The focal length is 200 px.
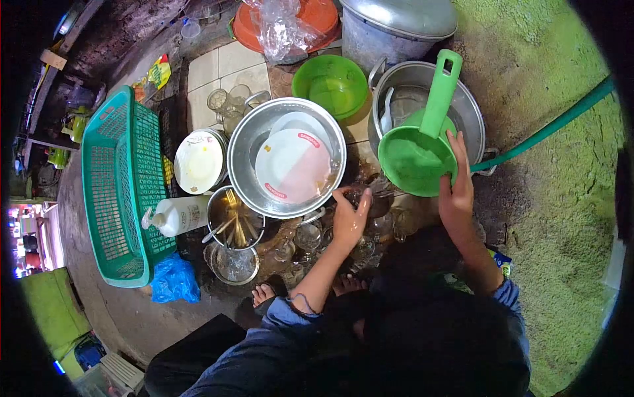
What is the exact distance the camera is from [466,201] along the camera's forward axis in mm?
251

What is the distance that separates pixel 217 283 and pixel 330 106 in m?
0.747

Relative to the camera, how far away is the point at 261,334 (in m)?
0.273

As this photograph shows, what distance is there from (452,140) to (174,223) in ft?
2.035

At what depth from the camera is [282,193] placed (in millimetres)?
526

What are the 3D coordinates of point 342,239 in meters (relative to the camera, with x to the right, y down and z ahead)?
(0.041, 0.092, 0.401)

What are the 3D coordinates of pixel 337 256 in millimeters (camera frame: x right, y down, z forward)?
(31, 123, 387)

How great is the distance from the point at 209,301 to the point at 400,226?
2.300ft

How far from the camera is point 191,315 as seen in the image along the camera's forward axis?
567 millimetres

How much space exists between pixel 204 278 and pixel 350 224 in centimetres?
59.6

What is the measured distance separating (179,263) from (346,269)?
22.35 inches

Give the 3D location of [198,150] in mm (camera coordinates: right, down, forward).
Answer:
(-403, -142, 570)

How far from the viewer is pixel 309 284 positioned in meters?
0.360

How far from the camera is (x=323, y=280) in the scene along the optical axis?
36.4cm

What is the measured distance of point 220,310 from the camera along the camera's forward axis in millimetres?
564

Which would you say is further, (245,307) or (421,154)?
(245,307)

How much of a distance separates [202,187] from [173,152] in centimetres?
18.9

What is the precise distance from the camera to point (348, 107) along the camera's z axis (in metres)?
0.625

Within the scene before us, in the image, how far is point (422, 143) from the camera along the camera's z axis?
38.6cm
